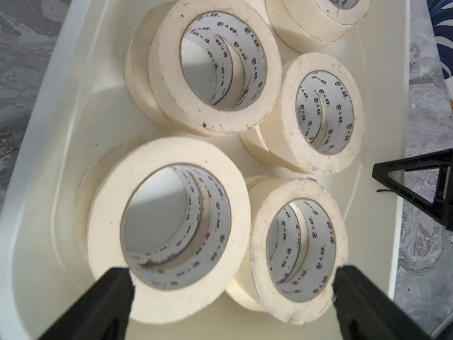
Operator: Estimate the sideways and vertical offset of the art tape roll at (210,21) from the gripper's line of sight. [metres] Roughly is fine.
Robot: left 0.02 / up 0.06
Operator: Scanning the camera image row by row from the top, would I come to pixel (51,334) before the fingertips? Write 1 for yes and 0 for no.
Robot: 0
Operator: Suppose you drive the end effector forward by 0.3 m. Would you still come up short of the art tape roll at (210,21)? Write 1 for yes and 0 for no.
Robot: 0
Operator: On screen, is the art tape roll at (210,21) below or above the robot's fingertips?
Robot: above
